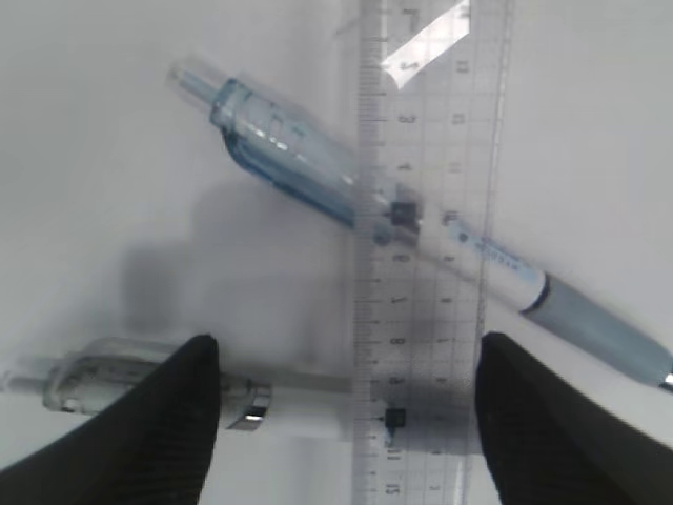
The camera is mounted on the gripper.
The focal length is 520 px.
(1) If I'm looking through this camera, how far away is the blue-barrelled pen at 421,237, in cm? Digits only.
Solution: 11.4
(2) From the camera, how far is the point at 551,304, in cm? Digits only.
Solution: 11.9
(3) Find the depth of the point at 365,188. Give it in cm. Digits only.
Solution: 11.2
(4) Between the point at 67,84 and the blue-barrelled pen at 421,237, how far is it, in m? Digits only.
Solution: 0.083
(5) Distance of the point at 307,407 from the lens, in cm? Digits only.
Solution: 12.7
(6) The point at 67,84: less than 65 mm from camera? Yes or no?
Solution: No.
